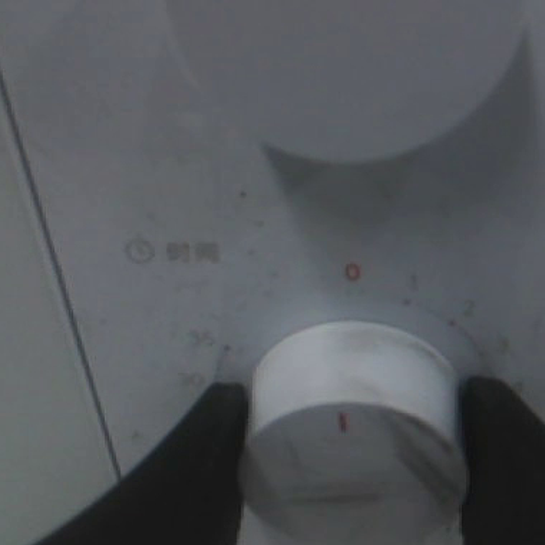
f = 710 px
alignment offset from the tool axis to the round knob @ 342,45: left: 0.2 cm, then up: 6.5 cm
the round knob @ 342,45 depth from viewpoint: 7.5 cm
